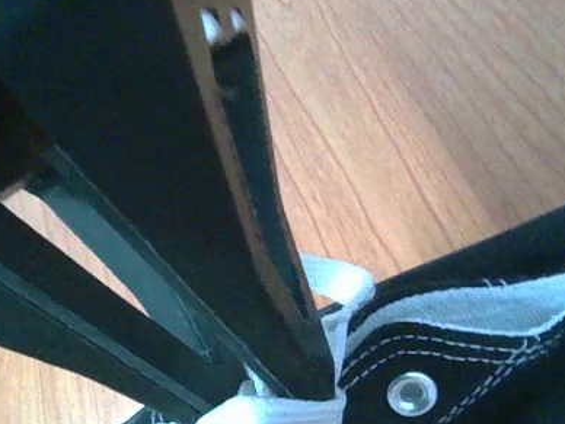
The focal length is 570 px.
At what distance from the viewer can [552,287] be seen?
119 mm

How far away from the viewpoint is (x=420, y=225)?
0.617 feet

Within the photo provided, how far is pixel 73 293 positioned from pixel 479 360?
7.9cm

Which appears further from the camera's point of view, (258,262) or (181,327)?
(181,327)

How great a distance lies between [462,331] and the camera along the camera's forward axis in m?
0.12

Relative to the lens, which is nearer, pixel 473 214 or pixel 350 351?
pixel 350 351

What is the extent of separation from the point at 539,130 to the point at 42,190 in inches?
5.76

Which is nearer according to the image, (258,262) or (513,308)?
(258,262)

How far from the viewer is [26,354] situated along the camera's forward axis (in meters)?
0.08

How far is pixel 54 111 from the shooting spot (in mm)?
58

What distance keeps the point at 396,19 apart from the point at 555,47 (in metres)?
0.06

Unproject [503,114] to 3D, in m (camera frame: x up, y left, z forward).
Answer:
(0.031, -0.070, 0.191)

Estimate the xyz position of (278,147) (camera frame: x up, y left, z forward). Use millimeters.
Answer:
(25, 2, 234)

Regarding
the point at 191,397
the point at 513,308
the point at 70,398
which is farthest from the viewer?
the point at 70,398

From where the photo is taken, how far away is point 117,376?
0.09 m

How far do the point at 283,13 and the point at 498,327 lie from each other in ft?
0.64

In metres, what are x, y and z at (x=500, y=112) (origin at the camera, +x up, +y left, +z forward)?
(0.031, -0.070, 0.192)

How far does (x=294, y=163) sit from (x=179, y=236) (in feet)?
0.52

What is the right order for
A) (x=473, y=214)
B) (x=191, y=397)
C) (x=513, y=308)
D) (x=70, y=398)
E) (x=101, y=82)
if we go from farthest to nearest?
(x=70, y=398)
(x=473, y=214)
(x=513, y=308)
(x=191, y=397)
(x=101, y=82)

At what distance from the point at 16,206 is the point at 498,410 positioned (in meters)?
0.28

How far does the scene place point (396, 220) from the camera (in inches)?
7.59

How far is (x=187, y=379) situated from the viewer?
0.09m

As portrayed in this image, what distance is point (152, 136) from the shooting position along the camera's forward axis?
6.1 centimetres
